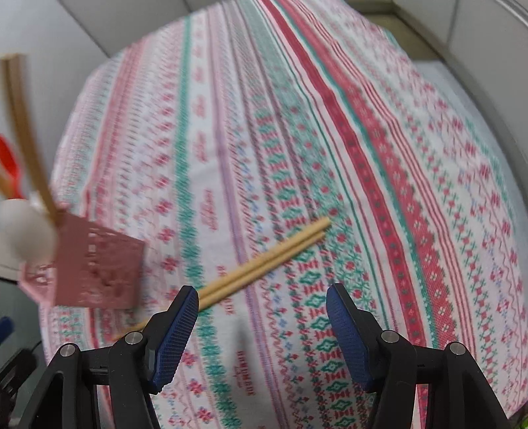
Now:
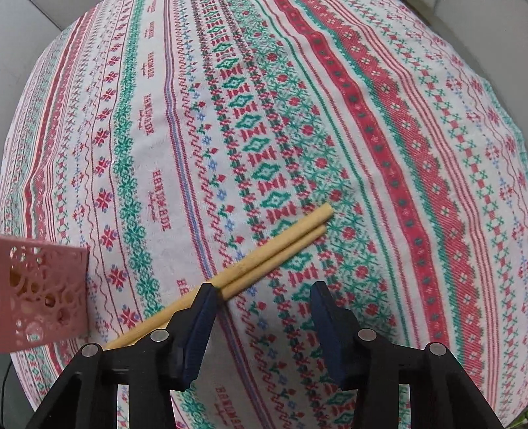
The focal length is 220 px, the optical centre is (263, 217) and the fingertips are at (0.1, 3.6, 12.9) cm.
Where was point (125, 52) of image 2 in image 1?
[178, 91]
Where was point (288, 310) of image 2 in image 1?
[295, 289]
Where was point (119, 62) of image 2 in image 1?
[174, 100]
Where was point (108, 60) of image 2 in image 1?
[163, 96]
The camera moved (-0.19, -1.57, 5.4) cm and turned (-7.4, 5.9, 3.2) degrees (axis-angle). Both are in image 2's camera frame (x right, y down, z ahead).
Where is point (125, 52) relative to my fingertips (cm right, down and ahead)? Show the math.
Same point in image 1: (178, 91)
Lens distortion: too large to triangulate
Depth ≈ 13.5 cm
Right of the camera ≈ -13.4 cm
Down from the camera ≈ -16.0 cm
From the fingertips = (right, down, depth) - fingertips = (-13.4, -16.0, 13.5) - (0.1, 3.6, 12.9) = (-13.5, -19.6, 0.6) cm
Between the fingers? no
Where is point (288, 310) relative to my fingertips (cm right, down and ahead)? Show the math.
Same point in image 1: (295, 289)
Lens distortion: small
With the camera's turn undone = (295, 289) rotated by (7.4, -5.9, -3.2) degrees = (274, 257)
Shift in y = 257 - 310 = -53 px
Pixels from centre = 257 - 217 = 40 px
Depth = (focal length × move down - pixels from centre × move ahead) / shift = (220 × (-1.57) - 40 × 5.4) / (-53) = (-345.4 - 216) / (-53) = -561.4 / (-53) = 10.6 cm
Right of the camera ≈ 1.3 cm
Down from the camera ≈ 4.8 cm
From the fingertips = (right, down, depth) - fingertips = (1.3, 4.8, 10.6) - (0.1, 3.6, 12.9) = (1.2, 1.2, -2.3) cm
Between the fingers? maybe
